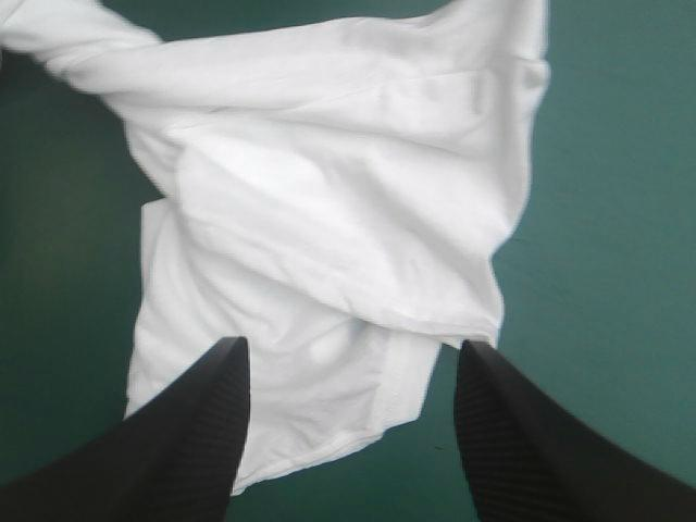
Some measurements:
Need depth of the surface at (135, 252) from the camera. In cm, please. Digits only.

31.0

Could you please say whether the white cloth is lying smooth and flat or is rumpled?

Rumpled, with folds and creases

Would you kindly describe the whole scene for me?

A piece of white fabric lies on a plain, dark green surface, seen from the wrist or gripper camera. The tips of the dark gripper reach in from the bottom of the view, near the lower part of the fabric. Nothing else is clearly visible on the surface.

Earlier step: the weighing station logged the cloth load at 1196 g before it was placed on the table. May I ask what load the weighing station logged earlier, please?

1196 g

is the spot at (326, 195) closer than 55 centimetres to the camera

yes

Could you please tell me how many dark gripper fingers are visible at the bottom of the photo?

Two fingers

